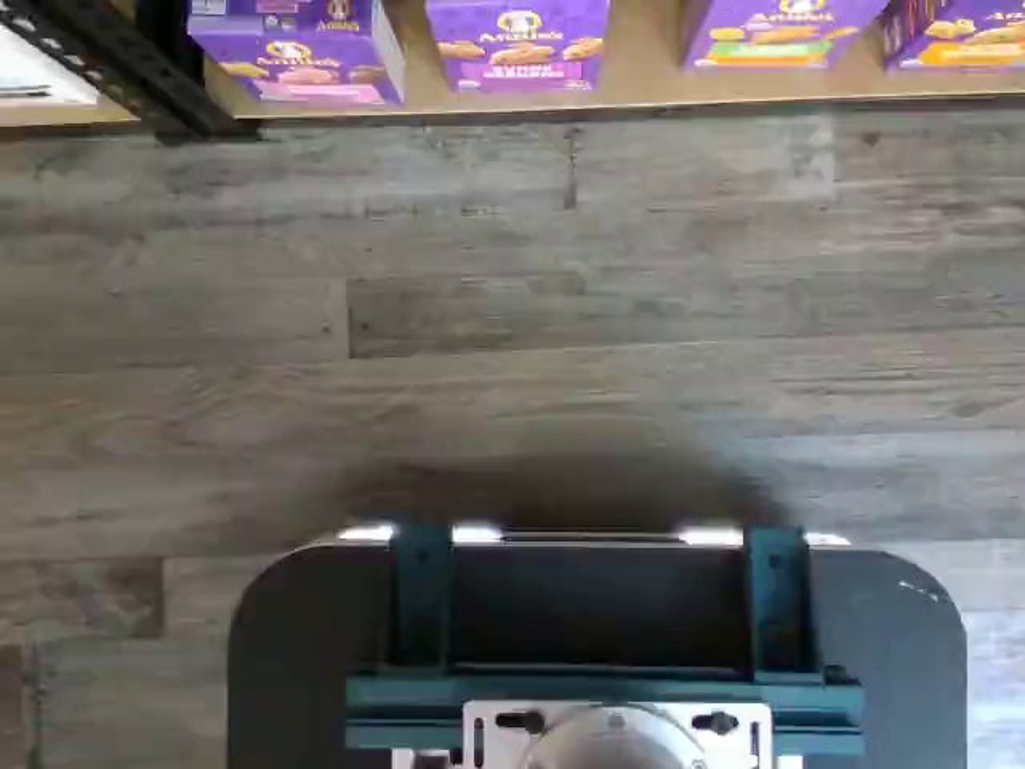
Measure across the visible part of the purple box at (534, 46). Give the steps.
Actual size ≈ 13.8 cm
Edge pixels: (438, 46), (602, 46)
Size in the image = 602 − 438 = 164 px
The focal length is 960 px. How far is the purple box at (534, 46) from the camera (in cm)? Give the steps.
Depth = focal length × actual size / size in the image = 960 × 13.8 / 164 = 80.8 cm
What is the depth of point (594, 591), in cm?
65.7
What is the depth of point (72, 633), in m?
1.001
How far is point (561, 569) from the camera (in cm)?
65.8
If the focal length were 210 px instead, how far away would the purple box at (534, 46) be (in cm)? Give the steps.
Depth = focal length × actual size / size in the image = 210 × 13.8 / 164 = 17.7 cm
